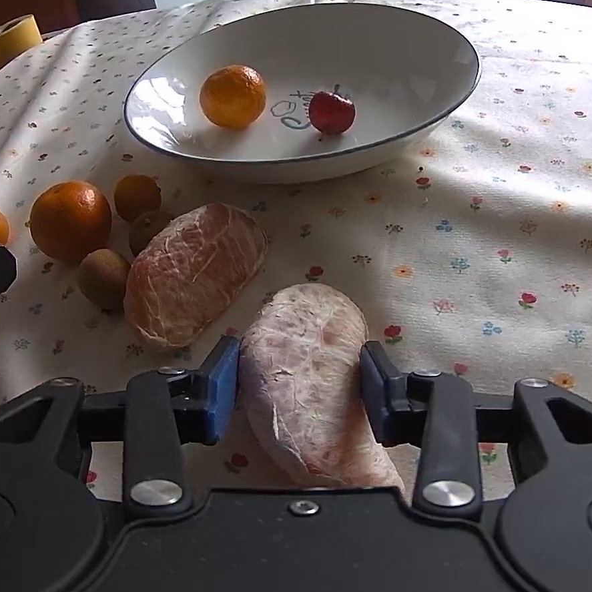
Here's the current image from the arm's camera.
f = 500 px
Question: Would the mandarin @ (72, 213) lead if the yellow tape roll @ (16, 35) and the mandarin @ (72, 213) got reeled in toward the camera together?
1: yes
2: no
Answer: 1

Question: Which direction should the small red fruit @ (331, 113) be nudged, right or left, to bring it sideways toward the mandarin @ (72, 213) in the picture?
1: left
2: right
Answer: 1

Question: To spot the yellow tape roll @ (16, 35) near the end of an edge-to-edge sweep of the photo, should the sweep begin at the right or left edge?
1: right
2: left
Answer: 1

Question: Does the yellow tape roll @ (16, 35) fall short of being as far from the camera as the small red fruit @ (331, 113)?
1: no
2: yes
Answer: 1

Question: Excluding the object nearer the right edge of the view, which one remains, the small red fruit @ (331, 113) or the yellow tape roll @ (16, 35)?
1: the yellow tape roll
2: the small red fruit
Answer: 1

